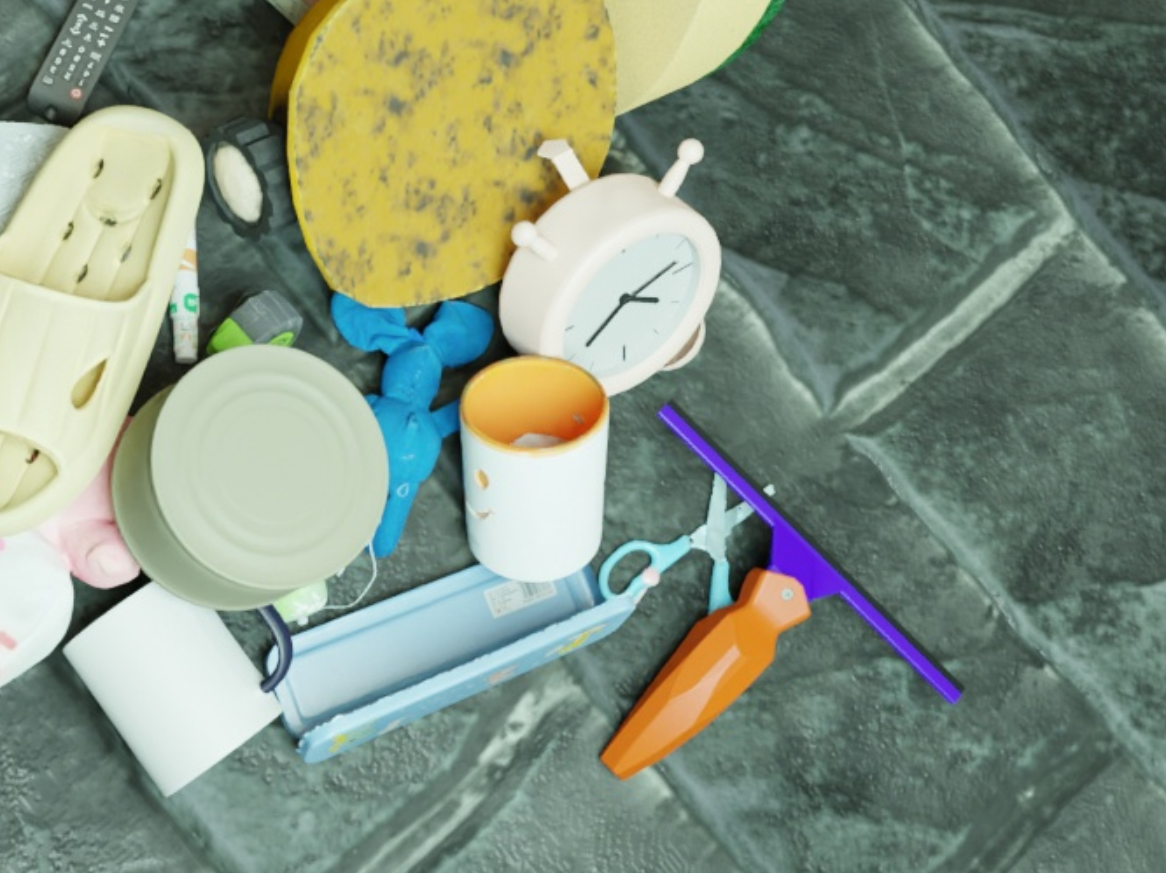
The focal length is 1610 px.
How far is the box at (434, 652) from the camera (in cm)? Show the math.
Opposite edges: (297, 741), (635, 598)
Actual span ~ 20.9 cm
Span in pixels = sqrt((635 - 297)**2 + (741 - 598)**2) = 367 px
Depth = focal length * actual span / span in pixels = 1610 * 20.9 / 367 = 91.7 cm
